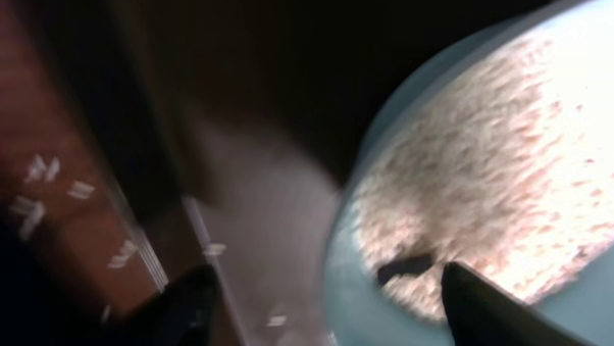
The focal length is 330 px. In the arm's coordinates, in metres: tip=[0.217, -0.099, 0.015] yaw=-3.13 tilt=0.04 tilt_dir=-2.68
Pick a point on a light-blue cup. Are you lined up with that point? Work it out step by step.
Light-blue cup: at (602, 308)
Where the gripper would land: (323, 231)
Error right in the picture: about 0.098 m
Error up in the picture: about -0.024 m
Picture right, in the arm's axes = (cos(yaw), sin(yaw)) = (cos(-3.13), sin(-3.13)) = (-1.000, -0.012)
Picture up, in the arm's axes = (-sin(yaw), cos(yaw)) = (0.012, -1.000)
Move = error right * picture right + error up * picture up = 0.098 * (-1.000, -0.012) + (-0.024) * (0.012, -1.000) = (-0.098, 0.023) m
Goal = tip + move = (0.217, -0.099) + (-0.098, 0.023) = (0.119, -0.076) m
Length of the move = sqrt((-0.098)^2 + 0.023^2) = 0.101 m
Lined up (within 0.02 m)? 0.101 >= 0.02, so no
